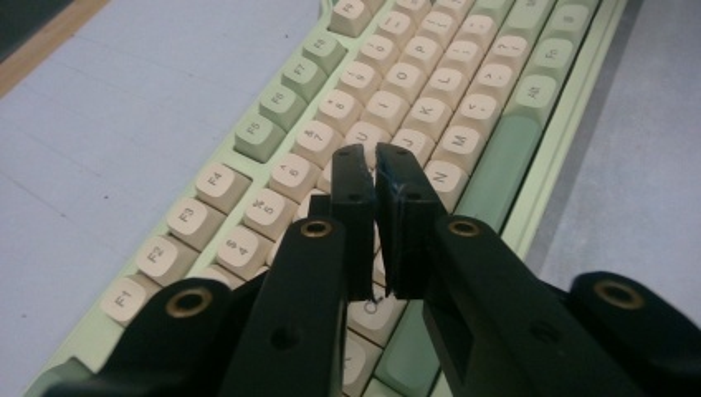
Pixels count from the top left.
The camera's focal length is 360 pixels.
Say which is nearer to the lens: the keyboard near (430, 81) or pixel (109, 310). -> pixel (109, 310)
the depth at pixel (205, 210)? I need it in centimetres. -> approx. 14.7 centimetres
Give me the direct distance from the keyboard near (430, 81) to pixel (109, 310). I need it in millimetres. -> approx. 161 millimetres
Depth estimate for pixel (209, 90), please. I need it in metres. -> approx. 0.240 metres
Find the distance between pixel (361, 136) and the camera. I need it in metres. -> approx. 0.156 metres
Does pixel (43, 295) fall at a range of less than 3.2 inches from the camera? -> nope
